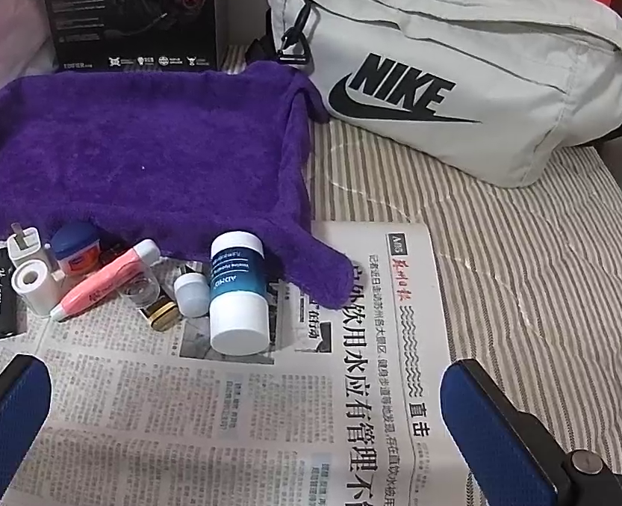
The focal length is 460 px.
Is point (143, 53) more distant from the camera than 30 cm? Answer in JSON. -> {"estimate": true}
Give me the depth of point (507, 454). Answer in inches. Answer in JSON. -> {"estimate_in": 3.1}
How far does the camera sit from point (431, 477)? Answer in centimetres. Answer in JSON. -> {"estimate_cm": 23.7}
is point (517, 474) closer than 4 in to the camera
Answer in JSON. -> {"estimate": true}
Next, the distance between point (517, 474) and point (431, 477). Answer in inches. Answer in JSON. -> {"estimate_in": 7.3}
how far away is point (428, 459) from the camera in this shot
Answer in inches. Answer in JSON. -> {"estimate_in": 9.6}
